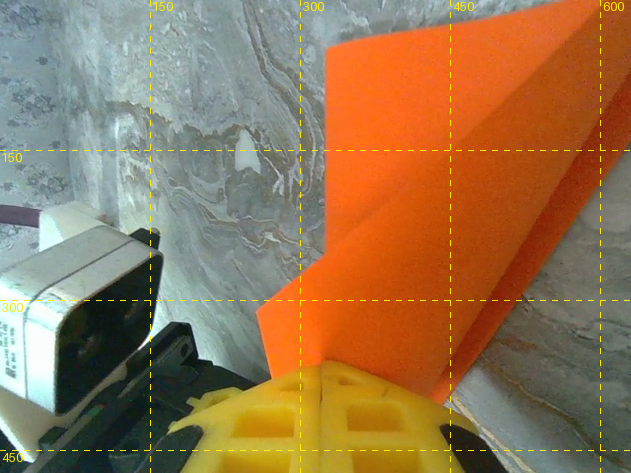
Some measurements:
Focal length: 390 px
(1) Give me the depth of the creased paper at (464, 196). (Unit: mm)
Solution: 76
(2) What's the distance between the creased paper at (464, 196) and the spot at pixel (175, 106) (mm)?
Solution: 189
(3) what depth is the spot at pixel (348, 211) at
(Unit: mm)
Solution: 113
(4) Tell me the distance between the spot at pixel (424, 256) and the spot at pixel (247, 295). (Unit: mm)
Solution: 117
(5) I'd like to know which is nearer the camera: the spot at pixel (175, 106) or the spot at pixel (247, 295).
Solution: spot at pixel (247, 295)
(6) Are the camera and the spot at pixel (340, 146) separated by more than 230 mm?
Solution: No
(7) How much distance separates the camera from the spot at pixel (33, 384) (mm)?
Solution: 101
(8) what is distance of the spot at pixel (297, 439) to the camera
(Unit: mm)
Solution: 60
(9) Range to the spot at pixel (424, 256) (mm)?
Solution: 80
